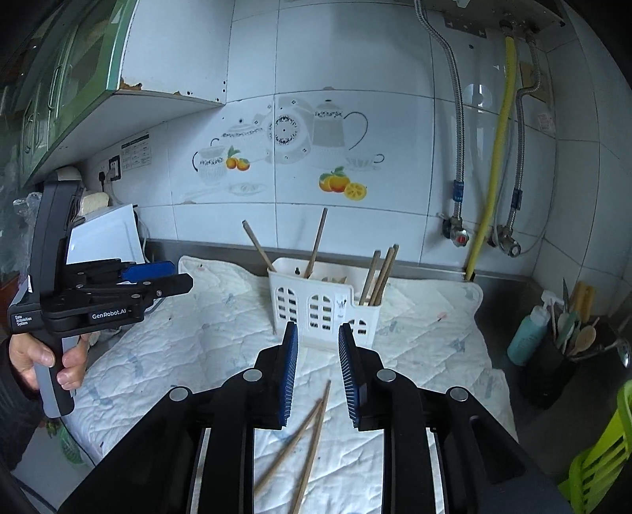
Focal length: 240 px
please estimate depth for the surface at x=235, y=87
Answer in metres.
0.419 metres
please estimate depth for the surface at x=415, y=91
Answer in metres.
0.352 metres
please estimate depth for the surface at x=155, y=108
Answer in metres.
0.331 metres
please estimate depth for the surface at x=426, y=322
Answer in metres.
0.484 metres
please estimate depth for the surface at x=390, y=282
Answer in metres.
0.503 metres
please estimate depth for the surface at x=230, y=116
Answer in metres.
0.453 metres
